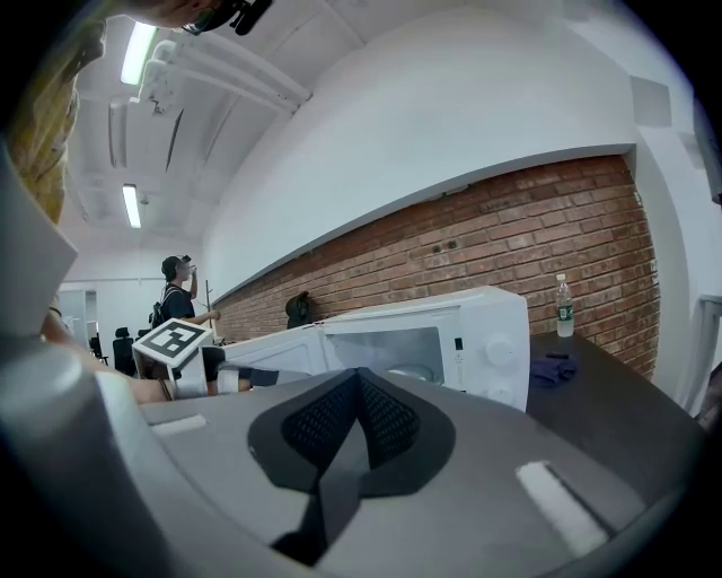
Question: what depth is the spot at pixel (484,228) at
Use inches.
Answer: I'd estimate 24.0 in.

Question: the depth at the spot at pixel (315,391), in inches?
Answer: It's roughly 3.0 in from the lens.

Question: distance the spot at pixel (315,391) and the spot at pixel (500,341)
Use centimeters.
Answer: Close to 25.8 cm.

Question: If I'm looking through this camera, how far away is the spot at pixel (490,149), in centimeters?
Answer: About 45.3 cm from the camera.

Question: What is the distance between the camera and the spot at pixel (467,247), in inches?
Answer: Around 25.7 in.

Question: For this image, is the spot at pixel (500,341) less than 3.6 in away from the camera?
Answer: No

